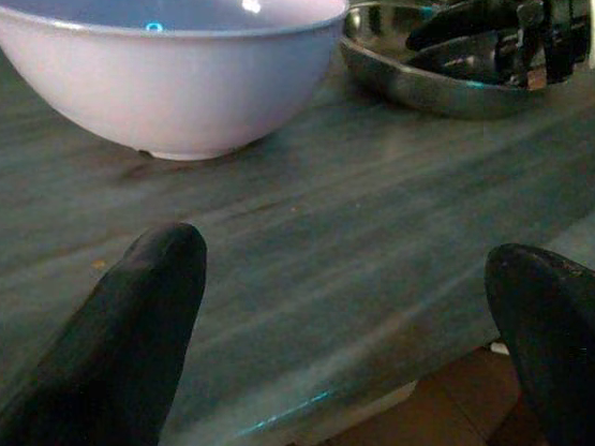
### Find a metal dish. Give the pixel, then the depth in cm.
column 441, row 80, 25.1cm

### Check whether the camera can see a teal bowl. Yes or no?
no

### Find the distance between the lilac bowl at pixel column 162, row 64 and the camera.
14.9cm

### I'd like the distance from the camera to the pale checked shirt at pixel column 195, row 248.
not in view

